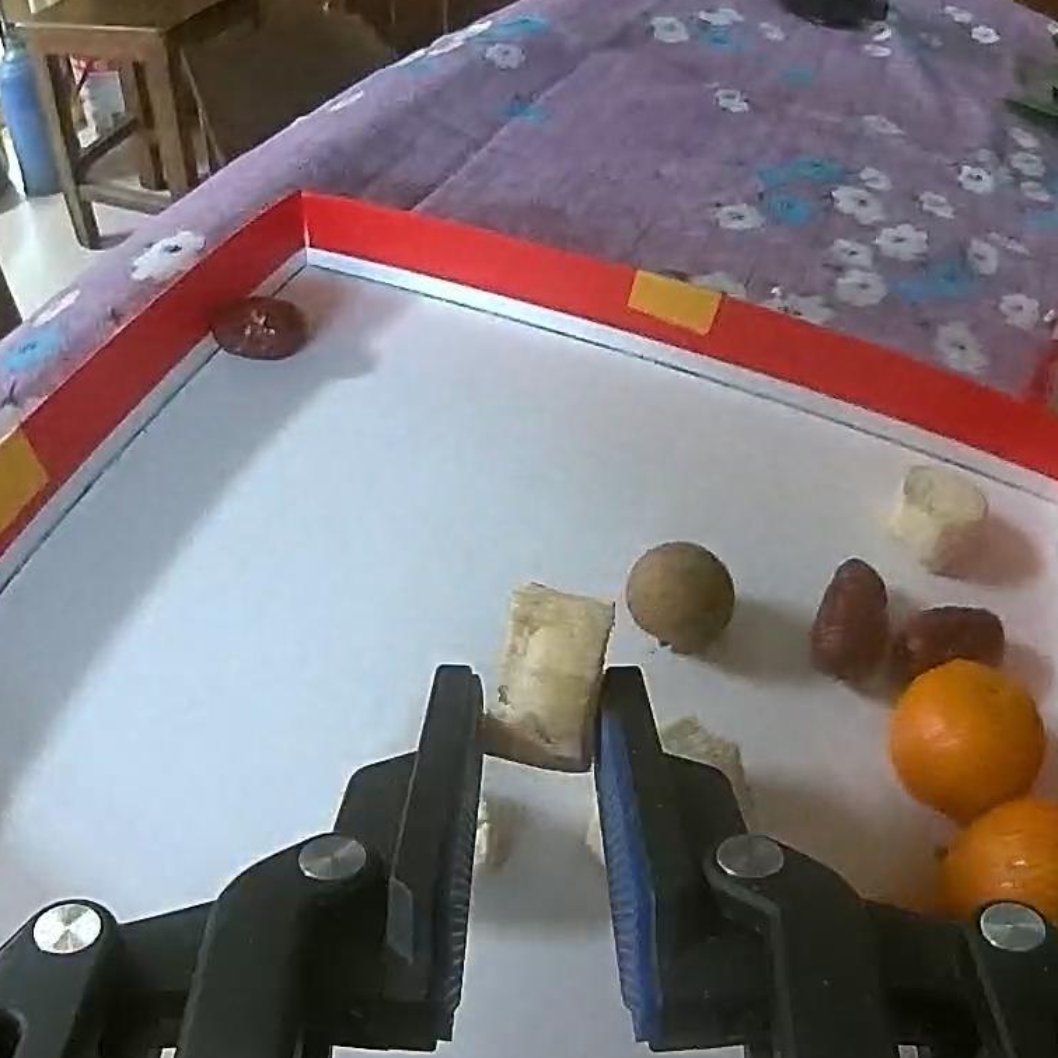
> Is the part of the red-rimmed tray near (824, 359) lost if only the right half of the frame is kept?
no
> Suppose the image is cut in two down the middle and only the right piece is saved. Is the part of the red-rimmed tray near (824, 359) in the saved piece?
yes
